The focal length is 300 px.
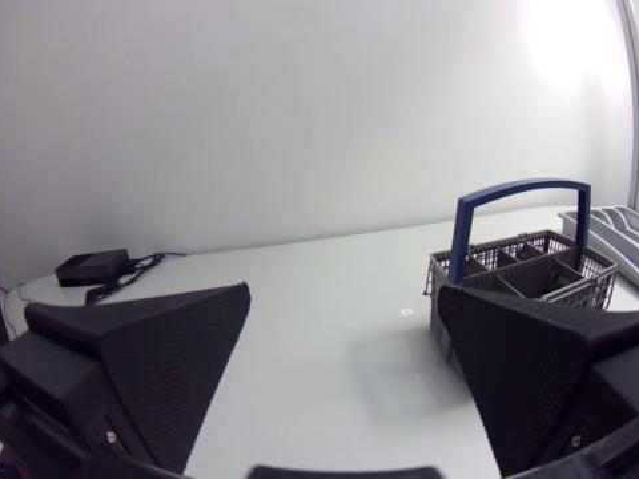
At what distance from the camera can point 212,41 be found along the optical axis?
612mm

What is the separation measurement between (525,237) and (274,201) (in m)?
0.590

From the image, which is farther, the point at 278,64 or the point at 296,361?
the point at 278,64

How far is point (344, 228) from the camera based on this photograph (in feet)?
2.661

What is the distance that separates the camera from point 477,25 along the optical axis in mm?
618

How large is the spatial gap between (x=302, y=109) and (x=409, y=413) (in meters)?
0.672

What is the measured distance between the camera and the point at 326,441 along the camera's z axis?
0.844 ft

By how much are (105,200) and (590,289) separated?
1085 mm

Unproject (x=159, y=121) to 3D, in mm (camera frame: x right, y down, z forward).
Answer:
(-432, -301, 676)

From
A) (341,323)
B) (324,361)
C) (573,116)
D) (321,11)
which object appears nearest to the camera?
(324,361)

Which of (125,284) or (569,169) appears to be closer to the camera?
(125,284)

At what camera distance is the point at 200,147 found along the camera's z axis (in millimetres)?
710

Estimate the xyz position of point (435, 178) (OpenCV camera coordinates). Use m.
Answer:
(0.321, -0.166, 0.779)

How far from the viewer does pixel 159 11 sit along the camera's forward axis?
1.824 feet

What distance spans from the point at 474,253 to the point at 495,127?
1.959 ft

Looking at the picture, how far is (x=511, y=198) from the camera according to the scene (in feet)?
2.680

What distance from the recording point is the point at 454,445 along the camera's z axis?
8.70 inches

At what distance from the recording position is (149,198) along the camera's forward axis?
74.7cm

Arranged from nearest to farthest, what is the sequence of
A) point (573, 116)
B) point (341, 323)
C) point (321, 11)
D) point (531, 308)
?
point (531, 308) → point (341, 323) → point (321, 11) → point (573, 116)

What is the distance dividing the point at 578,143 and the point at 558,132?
130mm

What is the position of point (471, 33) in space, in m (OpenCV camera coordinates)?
(0.425, -0.581, 0.628)

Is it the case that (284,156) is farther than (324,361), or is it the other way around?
(284,156)

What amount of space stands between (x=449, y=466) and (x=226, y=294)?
26.6 cm
